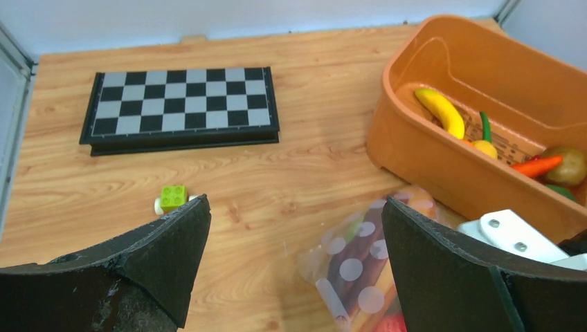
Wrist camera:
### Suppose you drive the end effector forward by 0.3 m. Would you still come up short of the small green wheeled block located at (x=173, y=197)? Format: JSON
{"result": false}

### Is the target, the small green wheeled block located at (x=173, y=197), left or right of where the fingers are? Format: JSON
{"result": "left"}

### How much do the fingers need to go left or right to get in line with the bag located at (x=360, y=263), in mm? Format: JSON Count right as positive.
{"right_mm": 65}

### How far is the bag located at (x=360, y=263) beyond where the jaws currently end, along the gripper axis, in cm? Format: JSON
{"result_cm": 3.9}

